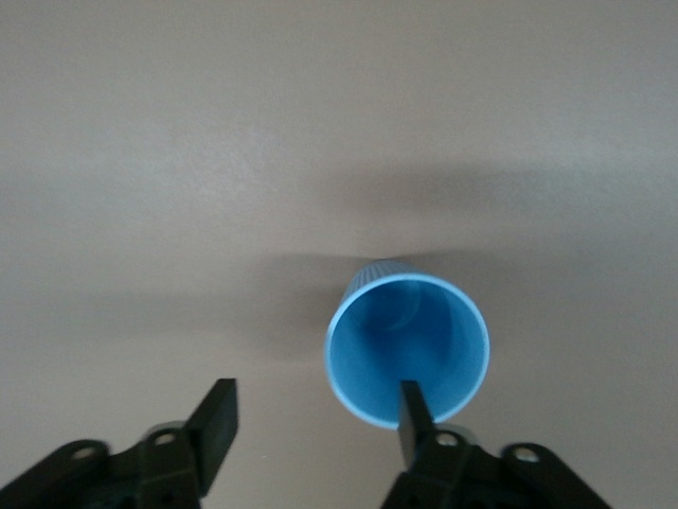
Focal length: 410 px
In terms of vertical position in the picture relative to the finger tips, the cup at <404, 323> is further up.
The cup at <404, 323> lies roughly 15.9 centimetres from the fingertips.
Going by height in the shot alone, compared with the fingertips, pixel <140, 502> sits lower.
